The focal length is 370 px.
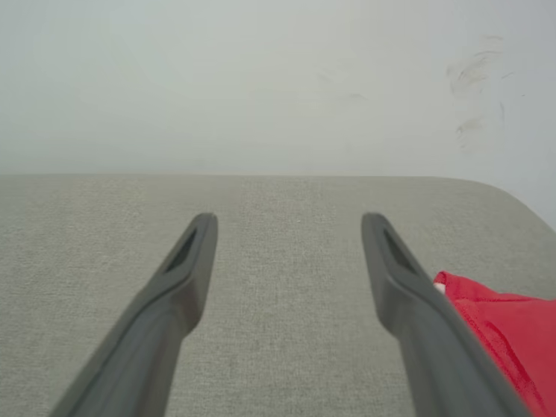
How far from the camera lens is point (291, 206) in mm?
418

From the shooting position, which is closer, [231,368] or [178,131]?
[231,368]

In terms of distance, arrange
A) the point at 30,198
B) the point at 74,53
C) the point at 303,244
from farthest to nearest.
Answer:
the point at 74,53
the point at 30,198
the point at 303,244

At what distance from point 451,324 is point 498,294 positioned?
10.60 inches

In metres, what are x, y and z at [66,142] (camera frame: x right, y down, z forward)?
(-0.373, -0.118, 0.648)

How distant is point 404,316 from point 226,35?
56.7 cm

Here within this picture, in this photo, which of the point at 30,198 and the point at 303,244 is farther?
the point at 30,198

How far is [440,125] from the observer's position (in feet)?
2.05

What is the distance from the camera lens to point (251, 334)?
0.880ft

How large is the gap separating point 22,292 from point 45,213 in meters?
0.13

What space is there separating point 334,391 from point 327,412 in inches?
0.58

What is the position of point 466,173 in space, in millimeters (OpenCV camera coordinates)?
(354, -66, 675)

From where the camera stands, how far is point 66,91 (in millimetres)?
601

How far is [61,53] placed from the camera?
0.57m

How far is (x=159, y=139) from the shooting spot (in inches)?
25.39

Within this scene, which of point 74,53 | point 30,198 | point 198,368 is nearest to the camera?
point 198,368

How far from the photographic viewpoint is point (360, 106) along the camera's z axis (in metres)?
0.61

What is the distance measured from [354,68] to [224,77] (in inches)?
8.27

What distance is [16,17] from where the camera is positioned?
54.3cm

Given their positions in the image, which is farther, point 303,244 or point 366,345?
point 303,244

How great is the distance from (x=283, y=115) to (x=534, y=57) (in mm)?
414

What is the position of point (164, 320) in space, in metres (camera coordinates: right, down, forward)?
(-0.023, 0.023, 0.075)

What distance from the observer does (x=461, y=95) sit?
59.7 cm
